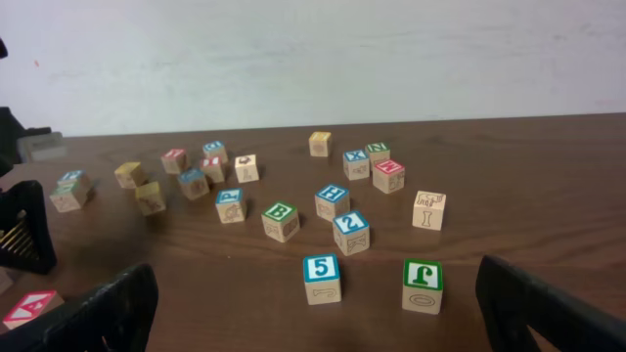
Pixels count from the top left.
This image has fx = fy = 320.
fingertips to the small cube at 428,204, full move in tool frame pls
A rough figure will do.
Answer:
right 123 mm, down 96 mm and forward 218 mm
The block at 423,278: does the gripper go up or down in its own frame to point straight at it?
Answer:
down
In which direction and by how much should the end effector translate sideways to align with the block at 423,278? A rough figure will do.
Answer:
right 90 mm
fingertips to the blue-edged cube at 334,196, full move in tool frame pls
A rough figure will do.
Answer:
right 26 mm, down 102 mm and forward 247 mm
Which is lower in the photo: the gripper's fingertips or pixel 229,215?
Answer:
the gripper's fingertips
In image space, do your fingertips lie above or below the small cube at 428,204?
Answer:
below
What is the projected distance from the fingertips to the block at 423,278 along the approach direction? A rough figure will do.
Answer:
approximately 126 mm
